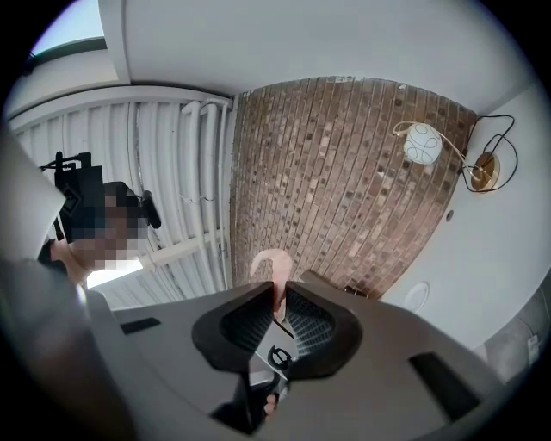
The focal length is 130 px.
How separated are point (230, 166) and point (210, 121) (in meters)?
0.542

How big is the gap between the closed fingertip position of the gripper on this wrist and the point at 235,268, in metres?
2.200

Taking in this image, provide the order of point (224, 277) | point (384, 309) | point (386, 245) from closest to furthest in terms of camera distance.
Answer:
point (384, 309)
point (386, 245)
point (224, 277)

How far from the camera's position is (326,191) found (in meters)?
0.769

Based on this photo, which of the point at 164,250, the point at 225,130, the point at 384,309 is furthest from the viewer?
the point at 164,250

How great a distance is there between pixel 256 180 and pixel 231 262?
1.560m

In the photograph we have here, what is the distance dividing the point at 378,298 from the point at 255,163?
144.5cm

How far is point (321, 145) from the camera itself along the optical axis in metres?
0.704

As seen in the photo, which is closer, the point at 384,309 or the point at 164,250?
the point at 384,309

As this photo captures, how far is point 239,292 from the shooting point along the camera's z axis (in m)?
0.083

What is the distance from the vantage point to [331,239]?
0.827 m

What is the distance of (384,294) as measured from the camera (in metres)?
0.640

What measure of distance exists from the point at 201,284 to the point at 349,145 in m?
3.044

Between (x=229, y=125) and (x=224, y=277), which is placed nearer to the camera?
(x=229, y=125)

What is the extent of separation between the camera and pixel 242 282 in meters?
2.034

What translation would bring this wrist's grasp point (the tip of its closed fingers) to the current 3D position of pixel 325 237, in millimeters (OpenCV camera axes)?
(323, 67, 751)

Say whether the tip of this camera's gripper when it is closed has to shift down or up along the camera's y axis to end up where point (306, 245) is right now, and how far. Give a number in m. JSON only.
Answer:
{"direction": "down", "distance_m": 0.149}

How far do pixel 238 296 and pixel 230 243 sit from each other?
1984 millimetres

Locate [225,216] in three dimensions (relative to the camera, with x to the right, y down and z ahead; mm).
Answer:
(-710, -42, 1651)

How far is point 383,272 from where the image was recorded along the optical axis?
63.9cm

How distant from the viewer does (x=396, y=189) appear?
0.513 meters

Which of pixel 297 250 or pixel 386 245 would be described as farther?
pixel 297 250

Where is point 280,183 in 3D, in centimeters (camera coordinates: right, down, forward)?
(1.1, -28.7, 99.1)

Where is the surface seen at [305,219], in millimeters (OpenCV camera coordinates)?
(191, -4, 926)

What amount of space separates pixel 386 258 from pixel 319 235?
45.1cm

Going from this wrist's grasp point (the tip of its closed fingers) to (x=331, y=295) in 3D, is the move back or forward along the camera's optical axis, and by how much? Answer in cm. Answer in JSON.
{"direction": "back", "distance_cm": 2.9}

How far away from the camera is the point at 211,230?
1.524m
